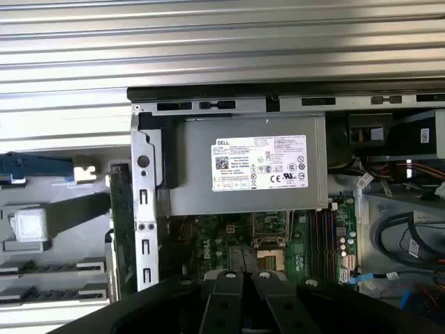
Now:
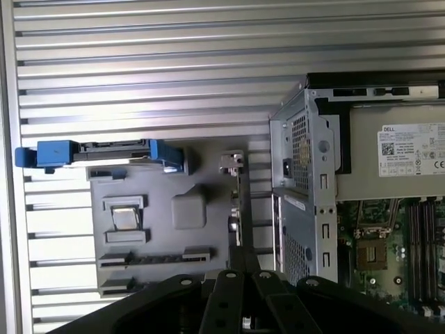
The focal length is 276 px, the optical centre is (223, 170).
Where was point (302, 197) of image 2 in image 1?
hidden
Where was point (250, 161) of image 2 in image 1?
hidden
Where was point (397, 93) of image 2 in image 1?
[223, 107]
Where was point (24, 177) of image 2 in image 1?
out of view
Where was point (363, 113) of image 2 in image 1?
[197, 126]
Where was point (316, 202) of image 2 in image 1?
[136, 217]
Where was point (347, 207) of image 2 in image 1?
[245, 217]
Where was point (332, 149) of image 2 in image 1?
[152, 165]
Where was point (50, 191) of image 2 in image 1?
out of view
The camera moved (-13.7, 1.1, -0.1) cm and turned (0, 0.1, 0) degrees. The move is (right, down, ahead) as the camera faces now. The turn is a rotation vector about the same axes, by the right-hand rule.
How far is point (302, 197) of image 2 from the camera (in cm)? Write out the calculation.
In image 1: hidden, so can't triangulate
Estimated depth ~ 25.2 cm
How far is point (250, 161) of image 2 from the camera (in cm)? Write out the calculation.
In image 1: hidden, so can't triangulate
Estimated depth ~ 37.9 cm
